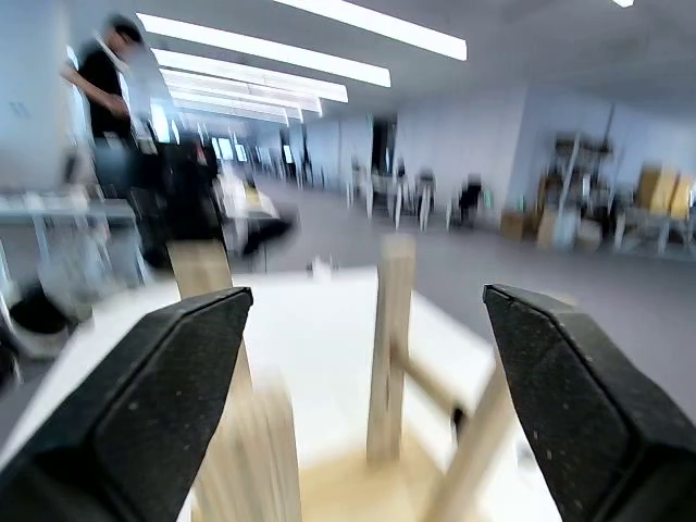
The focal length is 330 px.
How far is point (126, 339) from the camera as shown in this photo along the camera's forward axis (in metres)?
0.070

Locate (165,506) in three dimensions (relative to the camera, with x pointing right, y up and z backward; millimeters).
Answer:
(-43, -50, -72)

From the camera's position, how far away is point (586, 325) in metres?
0.071

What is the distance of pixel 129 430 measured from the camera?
65 mm

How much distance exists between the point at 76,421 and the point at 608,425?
0.327 ft

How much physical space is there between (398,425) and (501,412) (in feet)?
0.516

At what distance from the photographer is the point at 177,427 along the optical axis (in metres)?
0.073

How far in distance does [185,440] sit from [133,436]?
12 mm

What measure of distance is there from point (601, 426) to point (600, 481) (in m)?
0.012

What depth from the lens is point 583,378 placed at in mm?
64

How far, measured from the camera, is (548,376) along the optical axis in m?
0.073

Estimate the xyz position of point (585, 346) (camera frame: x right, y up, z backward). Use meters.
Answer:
(0.045, -0.014, -0.067)

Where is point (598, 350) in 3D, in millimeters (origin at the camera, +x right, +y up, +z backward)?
(47, -15, -66)

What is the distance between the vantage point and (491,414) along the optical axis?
199 millimetres

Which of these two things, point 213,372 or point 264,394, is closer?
point 213,372

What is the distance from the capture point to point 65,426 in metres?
0.061

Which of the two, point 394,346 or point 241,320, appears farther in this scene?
point 394,346

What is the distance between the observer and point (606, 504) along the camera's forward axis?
64 mm

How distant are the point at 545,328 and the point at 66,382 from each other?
59.9cm

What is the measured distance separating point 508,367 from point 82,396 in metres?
0.099

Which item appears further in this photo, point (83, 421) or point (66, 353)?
point (66, 353)

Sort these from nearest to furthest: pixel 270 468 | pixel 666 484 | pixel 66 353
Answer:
1. pixel 666 484
2. pixel 270 468
3. pixel 66 353

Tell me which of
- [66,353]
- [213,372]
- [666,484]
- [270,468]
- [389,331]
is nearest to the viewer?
[666,484]
